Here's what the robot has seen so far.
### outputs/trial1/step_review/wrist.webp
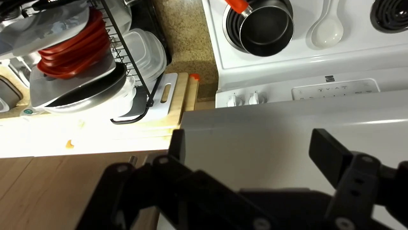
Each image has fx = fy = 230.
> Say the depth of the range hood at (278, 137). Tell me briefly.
240 mm.
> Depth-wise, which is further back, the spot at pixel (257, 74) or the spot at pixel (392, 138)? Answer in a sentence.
That's the spot at pixel (257, 74).
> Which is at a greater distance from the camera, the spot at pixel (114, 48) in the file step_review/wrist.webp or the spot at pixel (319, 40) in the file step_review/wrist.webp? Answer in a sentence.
The spot at pixel (319, 40) in the file step_review/wrist.webp is deeper.
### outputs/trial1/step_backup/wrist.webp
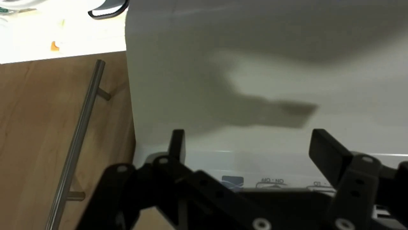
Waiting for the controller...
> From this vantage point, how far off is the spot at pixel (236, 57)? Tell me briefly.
Estimated at 171 mm.
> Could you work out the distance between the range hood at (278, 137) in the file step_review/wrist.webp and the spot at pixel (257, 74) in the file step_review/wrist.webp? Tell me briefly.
Somewhere around 692 mm.
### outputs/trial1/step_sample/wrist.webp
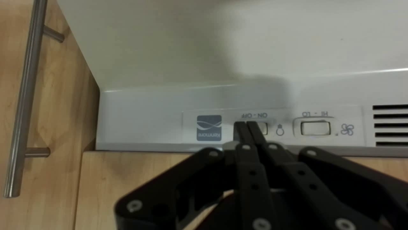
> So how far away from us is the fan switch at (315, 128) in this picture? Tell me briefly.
187 mm, roughly.
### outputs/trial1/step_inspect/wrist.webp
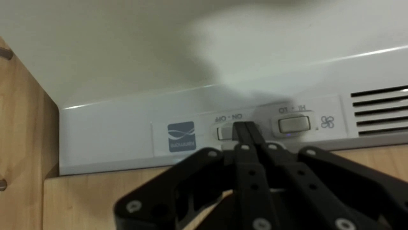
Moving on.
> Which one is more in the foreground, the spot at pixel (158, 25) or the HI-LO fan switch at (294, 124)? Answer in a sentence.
The spot at pixel (158, 25) is closest.
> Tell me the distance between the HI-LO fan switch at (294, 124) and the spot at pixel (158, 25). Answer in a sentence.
It's about 116 mm.
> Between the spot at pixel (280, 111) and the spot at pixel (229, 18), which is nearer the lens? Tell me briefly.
Going with the spot at pixel (229, 18).
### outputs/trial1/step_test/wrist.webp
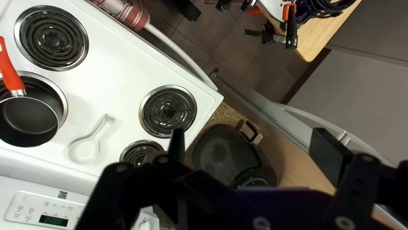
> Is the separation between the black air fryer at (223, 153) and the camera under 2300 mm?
yep
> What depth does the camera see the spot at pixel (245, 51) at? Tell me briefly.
Roughly 2104 mm.
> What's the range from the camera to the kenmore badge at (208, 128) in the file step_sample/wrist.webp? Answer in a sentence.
It's 215 mm away.
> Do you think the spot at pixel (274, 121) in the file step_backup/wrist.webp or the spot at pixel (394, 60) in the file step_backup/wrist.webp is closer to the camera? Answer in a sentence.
The spot at pixel (394, 60) in the file step_backup/wrist.webp is closer.
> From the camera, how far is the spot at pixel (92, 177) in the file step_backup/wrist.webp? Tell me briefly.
Close to 285 mm.
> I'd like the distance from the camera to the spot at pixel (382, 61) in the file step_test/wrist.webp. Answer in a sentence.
It's about 1747 mm away.
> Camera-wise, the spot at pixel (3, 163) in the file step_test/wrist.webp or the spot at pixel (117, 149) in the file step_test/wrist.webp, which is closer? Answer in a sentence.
The spot at pixel (3, 163) in the file step_test/wrist.webp is closest.
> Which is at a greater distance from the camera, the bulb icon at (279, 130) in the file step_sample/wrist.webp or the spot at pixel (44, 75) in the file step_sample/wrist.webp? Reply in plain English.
The spot at pixel (44, 75) in the file step_sample/wrist.webp, I'd say.
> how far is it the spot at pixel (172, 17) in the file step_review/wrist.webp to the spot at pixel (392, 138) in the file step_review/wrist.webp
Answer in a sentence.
It comes to 814 mm.
